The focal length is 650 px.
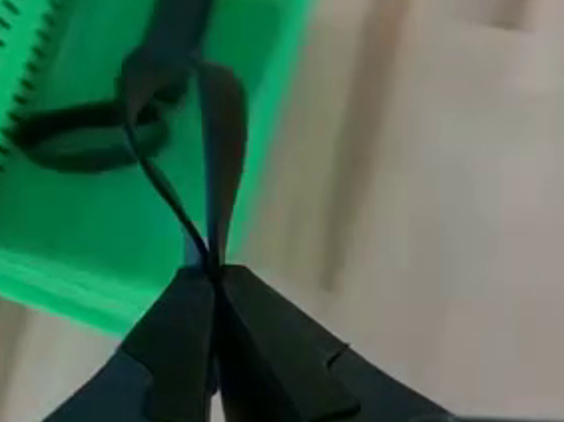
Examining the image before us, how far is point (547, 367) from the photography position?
0.770ft

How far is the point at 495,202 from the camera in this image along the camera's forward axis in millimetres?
244

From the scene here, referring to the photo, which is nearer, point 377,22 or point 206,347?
point 206,347

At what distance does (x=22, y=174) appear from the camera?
0.791 feet

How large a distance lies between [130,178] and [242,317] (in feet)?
0.552

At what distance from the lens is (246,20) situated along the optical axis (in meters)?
0.251

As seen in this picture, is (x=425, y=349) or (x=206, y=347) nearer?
(x=206, y=347)

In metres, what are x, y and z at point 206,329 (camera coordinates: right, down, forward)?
(-0.010, 0.015, 0.080)

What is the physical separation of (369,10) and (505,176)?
0.079m

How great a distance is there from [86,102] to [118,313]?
0.323ft

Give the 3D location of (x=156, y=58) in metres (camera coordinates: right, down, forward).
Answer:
(-0.047, -0.057, 0.234)

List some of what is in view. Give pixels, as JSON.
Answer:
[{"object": "black rubber band", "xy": [184, 122]}]

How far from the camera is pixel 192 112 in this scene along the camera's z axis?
0.243m

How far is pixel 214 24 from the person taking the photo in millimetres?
251

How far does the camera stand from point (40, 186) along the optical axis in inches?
9.50

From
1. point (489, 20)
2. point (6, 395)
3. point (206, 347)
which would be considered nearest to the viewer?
point (206, 347)

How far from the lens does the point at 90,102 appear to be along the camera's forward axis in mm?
247
